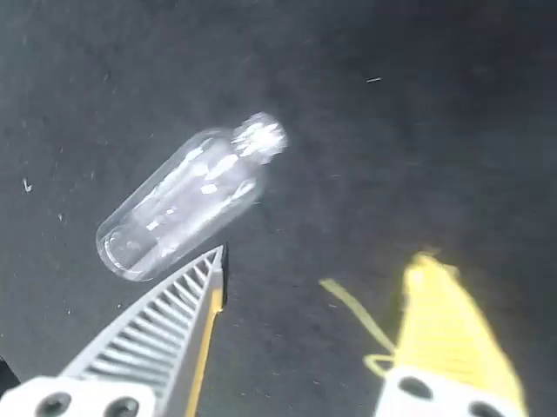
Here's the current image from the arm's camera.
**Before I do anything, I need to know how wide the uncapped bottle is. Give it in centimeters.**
5.0

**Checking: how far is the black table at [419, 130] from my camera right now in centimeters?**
17.3

